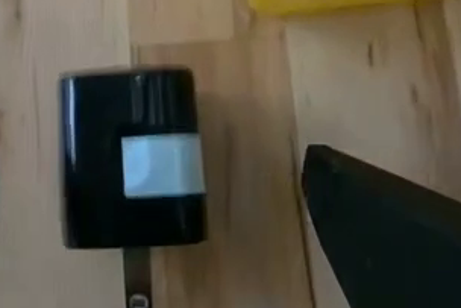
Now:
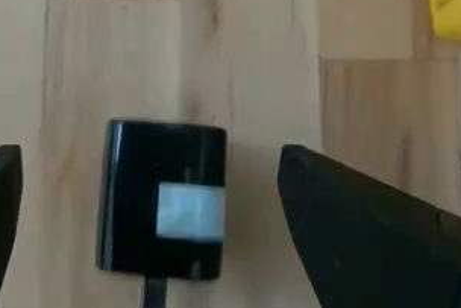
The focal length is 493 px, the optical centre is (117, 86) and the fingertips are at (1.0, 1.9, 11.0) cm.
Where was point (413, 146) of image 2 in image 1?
[237, 131]
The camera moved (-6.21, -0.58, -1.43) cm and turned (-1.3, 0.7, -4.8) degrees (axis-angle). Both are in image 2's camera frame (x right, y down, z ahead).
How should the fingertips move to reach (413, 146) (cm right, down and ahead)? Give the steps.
Same point in image 1: (237, 131)
Lens distortion: small
Corrected for the turn = (237, 131) rotated by (1.3, -0.7, 4.8) degrees = (227, 129)
Shift in x = 227 − 413 = -186 px
Pixels from centre = 227 − 117 = 110 px
Depth = (focal length × move right − pixels from centre × move ahead) ÷ shift = (493 × (-6.21) − 110 × (-1.43)) ÷ (-186) = (-3061.53 − (-157.3)) ÷ (-186) = -2904.23 ÷ (-186) = 15.6 cm
Right of the camera = (x − centre x) × depth ÷ focal length = (413 − 117) × 15.6 ÷ 493 = 9.4 cm
Down from the camera = (y − centre y) × depth ÷ focal length = (146 − 86) × 15.6 ÷ 493 = 1.9 cm
Offset = (right, down, depth) − fingertips = (9.4, 1.9, 15.6) − (1.0, 1.9, 11.0) = (8.4, 0.0, 4.6) cm
Between the fingers? no
